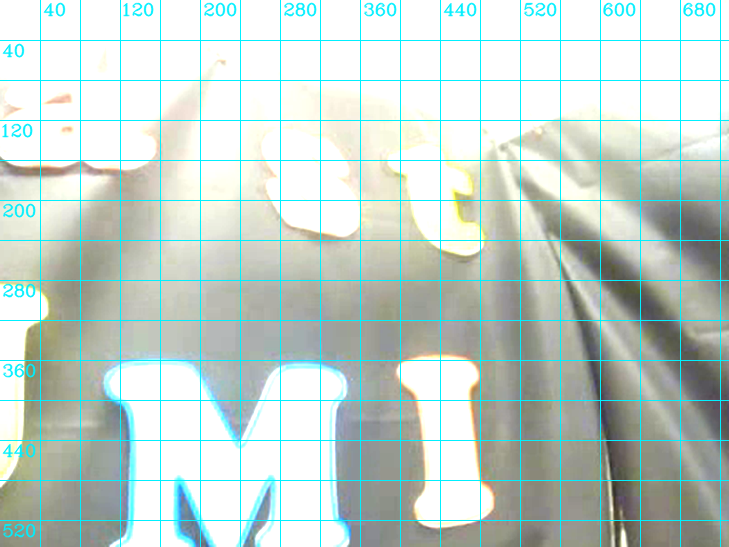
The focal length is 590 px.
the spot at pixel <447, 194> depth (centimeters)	121.4
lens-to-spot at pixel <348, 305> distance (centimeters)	95.0
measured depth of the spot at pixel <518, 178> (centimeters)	140.0
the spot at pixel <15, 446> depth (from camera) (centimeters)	55.9
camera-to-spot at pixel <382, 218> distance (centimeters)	107.9
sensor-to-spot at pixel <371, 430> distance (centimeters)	87.4
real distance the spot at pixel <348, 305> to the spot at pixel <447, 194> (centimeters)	42.0
